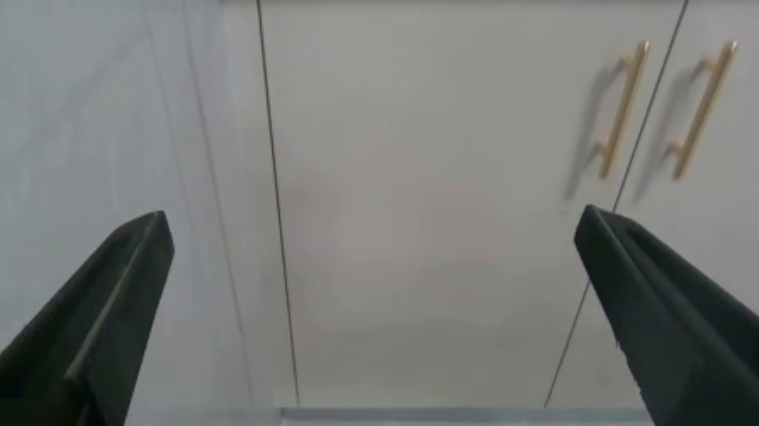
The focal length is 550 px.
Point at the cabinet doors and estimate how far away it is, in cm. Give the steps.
Pixel: (476, 177)
Edges: (280, 197), (612, 193)
Apparent size = √((612 - 280)² + (197 - 193)²) = 332 px
True size ≈ 37.9 cm
Distance from the camera = focal length · true size / apparent size = 550 · 37.9 / 332 = 62.8 cm
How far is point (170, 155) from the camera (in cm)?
36.3
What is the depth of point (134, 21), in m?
0.30
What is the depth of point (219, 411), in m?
0.51
